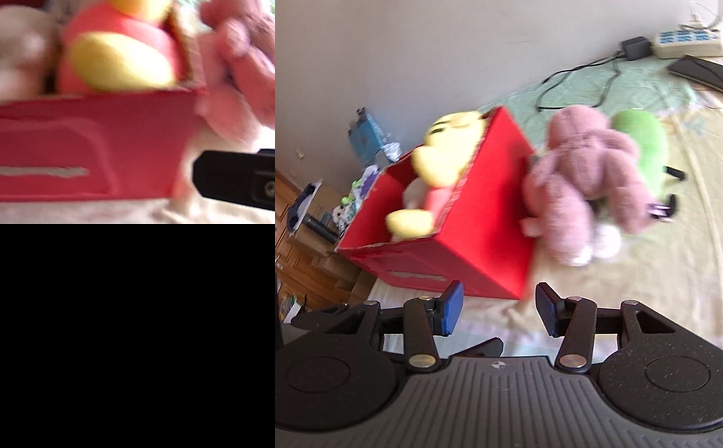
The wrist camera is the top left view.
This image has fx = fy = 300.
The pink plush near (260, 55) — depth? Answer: roughly 8.8 in
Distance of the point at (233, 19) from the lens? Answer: roughly 9.7 in
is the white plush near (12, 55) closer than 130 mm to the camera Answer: no
